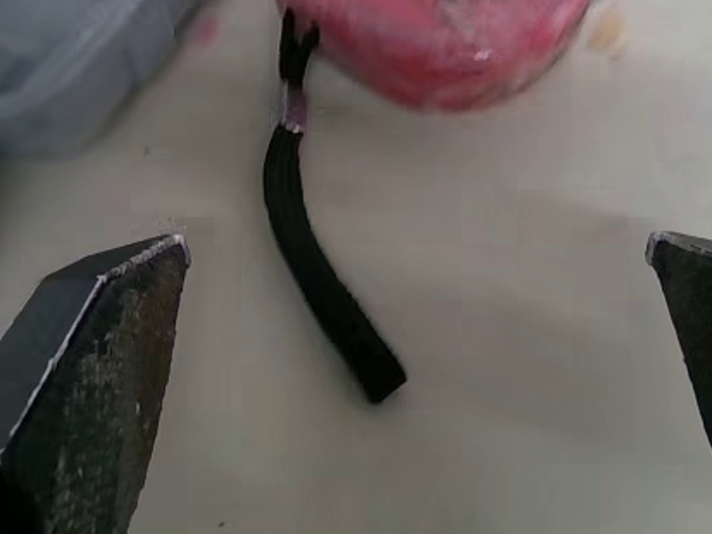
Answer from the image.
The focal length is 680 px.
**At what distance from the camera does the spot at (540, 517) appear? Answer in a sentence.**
The photo places the spot at (540, 517) at a depth of 10 cm.

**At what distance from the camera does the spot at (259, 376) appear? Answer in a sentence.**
The photo places the spot at (259, 376) at a depth of 11 cm.

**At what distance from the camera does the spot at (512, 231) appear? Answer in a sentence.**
The photo places the spot at (512, 231) at a depth of 12 cm.

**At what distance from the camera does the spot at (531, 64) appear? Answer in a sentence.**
The photo places the spot at (531, 64) at a depth of 12 cm.

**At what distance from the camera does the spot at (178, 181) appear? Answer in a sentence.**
The photo places the spot at (178, 181) at a depth of 13 cm.

